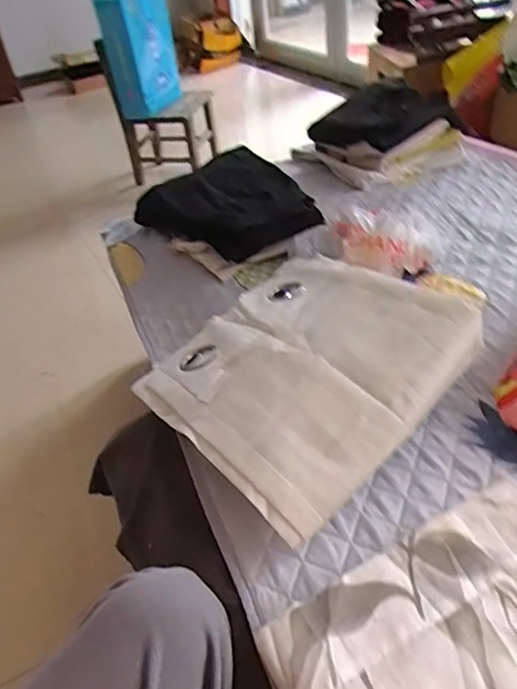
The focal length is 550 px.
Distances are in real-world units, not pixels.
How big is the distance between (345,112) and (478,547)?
3.322 feet

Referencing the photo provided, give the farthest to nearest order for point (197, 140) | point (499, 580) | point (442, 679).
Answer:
point (197, 140) → point (499, 580) → point (442, 679)

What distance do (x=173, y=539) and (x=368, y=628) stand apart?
23.8cm

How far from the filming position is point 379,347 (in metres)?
0.601

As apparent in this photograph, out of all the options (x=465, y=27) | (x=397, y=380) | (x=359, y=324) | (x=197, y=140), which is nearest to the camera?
(x=397, y=380)

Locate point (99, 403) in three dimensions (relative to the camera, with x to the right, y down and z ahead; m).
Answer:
(-0.371, 0.138, 1.285)

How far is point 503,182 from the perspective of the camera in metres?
1.114

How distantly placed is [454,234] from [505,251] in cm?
9.4

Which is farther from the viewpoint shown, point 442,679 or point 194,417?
point 194,417

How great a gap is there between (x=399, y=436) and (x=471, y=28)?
194.7 centimetres

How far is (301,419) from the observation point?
1.886 ft

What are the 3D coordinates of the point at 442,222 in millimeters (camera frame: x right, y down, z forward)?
(344, -229, 1035)

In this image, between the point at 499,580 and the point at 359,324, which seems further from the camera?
the point at 359,324

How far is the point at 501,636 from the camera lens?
46.5cm

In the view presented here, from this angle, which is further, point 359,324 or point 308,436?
point 359,324

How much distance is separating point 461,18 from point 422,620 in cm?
215.6

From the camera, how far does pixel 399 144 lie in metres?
1.131

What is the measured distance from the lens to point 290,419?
577mm

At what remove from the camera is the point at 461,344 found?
0.599m

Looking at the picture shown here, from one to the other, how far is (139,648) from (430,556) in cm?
27.0

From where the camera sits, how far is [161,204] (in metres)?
1.134

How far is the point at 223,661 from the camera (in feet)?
1.495

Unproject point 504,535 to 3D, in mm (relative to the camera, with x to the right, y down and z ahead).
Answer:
(238, 185, 533)
